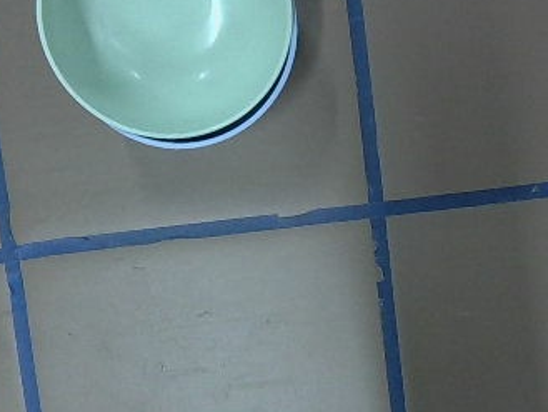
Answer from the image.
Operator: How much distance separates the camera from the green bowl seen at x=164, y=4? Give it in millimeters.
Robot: 486mm
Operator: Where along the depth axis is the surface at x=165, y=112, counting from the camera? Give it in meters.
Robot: 0.477m
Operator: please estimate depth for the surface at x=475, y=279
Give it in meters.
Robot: 0.496m
